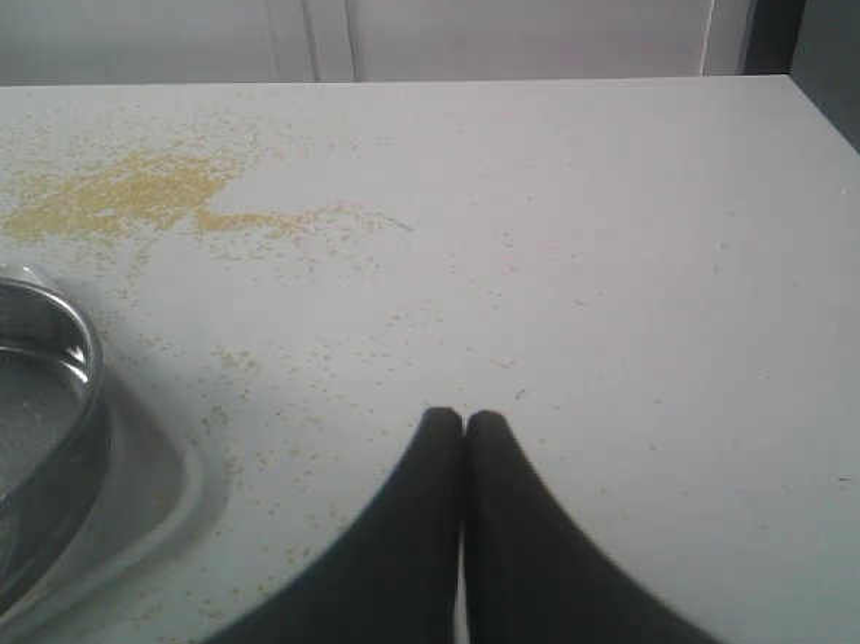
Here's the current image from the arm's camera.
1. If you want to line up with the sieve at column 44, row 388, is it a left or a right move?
left
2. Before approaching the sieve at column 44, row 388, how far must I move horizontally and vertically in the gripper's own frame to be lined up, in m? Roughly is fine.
0.21 metres left and 0.11 metres down
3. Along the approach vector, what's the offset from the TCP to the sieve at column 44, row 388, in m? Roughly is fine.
approximately 0.22 metres
